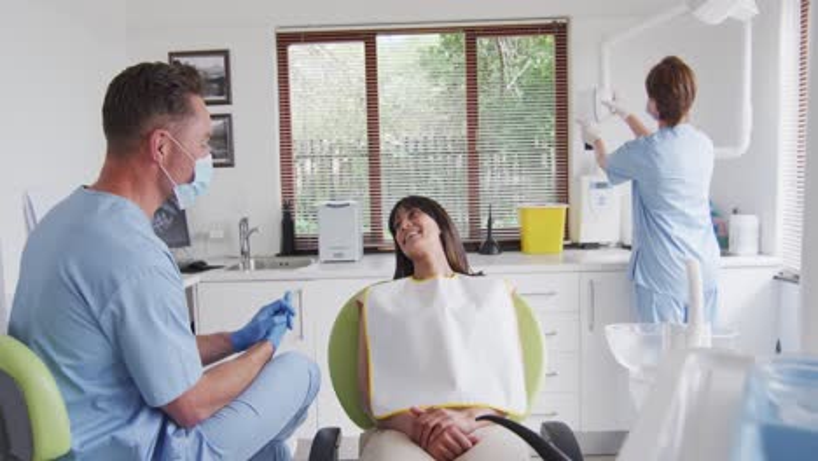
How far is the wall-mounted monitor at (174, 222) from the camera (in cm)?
326.2
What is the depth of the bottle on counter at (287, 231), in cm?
352.9
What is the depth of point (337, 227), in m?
3.25
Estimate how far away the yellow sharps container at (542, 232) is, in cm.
331.4
